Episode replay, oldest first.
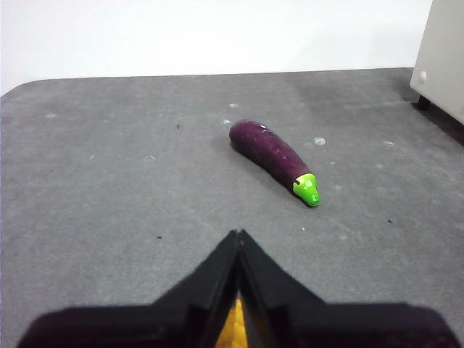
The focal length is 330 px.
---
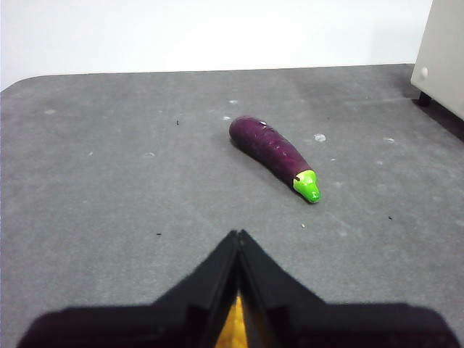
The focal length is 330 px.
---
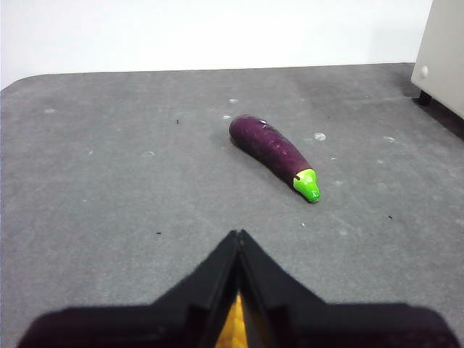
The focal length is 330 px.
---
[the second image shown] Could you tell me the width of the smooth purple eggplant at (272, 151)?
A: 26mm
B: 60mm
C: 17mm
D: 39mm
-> D: 39mm
